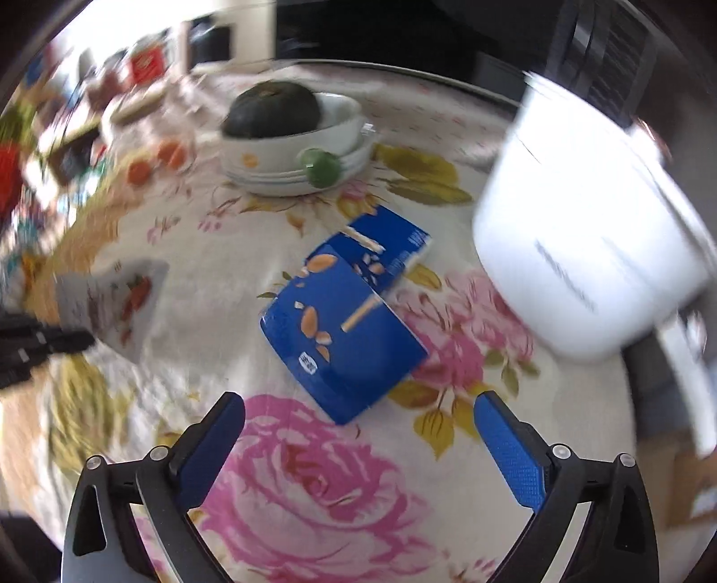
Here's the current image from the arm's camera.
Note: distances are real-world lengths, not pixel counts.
Q1. distance the point at (356, 502) and the point at (239, 296)
Roughly is fine.
A1. ~166 mm

Q2. Could you estimate how far the point at (395, 167) is from the camera? Roughly is fine.
A2. ~304 mm

Q3. Please tell me the depth of the point at (239, 296) as seen from the camera. Roughly is fine.
A3. ~198 mm

Q4. For the point at (455, 223) and the point at (356, 502), which is farther from the camera?
A4. The point at (455, 223)

Q5. Which is further into the scene, the point at (474, 298) or the point at (327, 411)?
A5. The point at (474, 298)

Q6. i need the depth for the point at (344, 360)
Roughly is fine.
A6. ~154 mm

Q7. The point at (474, 298) and the point at (455, 223): distance? Roughly is fine.
A7. ~93 mm

